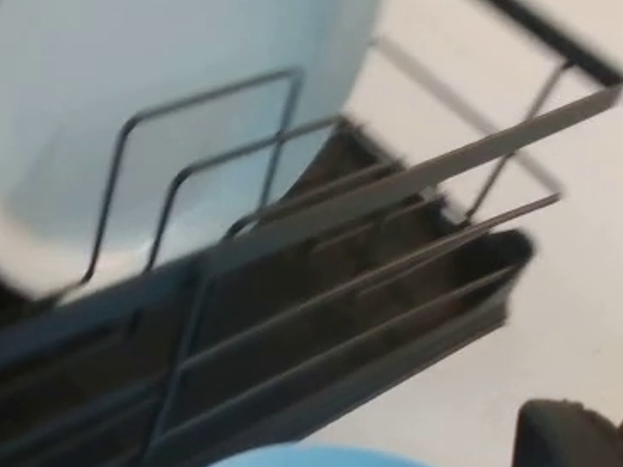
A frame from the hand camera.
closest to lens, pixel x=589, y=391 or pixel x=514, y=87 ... Pixel x=589, y=391
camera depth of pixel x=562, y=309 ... 0.494 meters
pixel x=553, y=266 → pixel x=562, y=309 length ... 0.030 meters
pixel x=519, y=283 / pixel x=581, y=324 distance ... 0.035 meters
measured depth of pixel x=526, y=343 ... 0.474 meters
